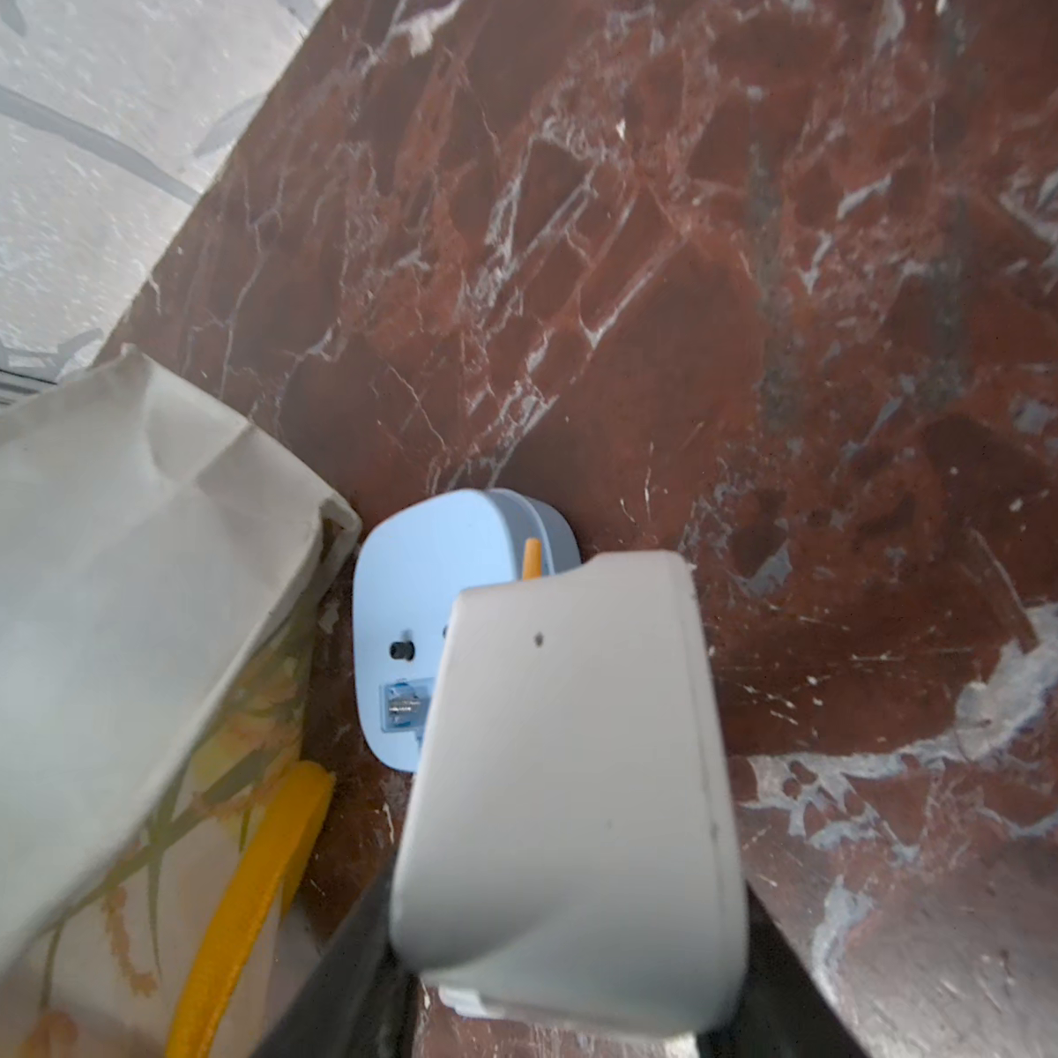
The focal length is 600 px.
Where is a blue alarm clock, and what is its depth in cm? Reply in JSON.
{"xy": [431, 586], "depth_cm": 20.8}
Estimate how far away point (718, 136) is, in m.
0.199
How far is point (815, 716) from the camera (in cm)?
16.4
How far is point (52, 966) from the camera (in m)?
0.163
